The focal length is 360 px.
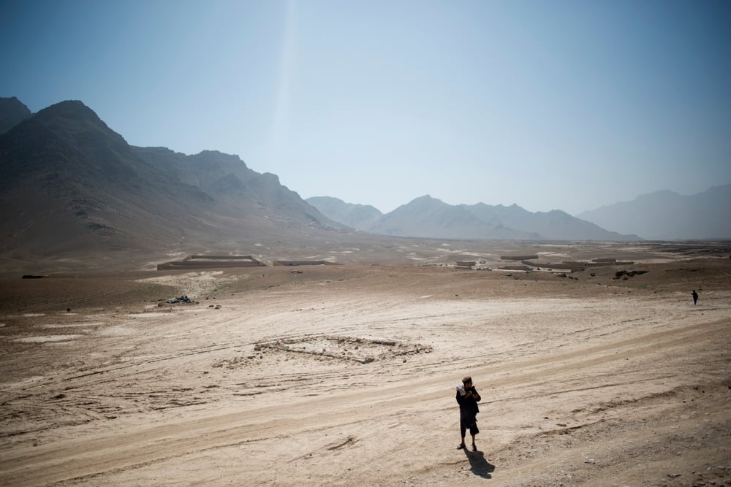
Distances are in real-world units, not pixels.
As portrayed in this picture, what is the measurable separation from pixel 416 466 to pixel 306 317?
16.1 meters

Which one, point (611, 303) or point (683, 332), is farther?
point (611, 303)

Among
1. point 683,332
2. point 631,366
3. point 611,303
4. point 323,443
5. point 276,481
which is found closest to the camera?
point 276,481

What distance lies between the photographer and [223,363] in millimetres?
13828

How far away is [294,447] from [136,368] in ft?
29.4

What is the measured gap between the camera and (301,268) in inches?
1853

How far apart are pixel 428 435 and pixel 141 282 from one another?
38.1m

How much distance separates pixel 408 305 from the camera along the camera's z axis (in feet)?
83.4

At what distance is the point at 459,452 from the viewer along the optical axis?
7090 mm

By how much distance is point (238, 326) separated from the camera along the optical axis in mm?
20234

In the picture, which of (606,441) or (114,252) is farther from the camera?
(114,252)

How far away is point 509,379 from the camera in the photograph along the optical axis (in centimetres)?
1113

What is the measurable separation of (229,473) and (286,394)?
395cm

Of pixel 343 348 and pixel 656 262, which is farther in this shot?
pixel 656 262

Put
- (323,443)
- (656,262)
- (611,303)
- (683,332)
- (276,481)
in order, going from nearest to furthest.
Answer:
(276,481), (323,443), (683,332), (611,303), (656,262)

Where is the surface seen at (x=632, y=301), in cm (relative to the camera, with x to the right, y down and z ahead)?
(1711, 375, 2325)

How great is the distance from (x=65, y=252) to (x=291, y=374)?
89031 millimetres

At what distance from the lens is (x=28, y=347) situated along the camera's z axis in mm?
16312

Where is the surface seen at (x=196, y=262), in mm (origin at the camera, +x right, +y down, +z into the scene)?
(-24852, 2791, 53312)

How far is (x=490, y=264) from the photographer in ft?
233

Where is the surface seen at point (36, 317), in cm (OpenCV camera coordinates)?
(-1987, 450, 2191)

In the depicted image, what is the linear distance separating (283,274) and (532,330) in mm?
30704

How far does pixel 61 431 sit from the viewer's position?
8898 mm
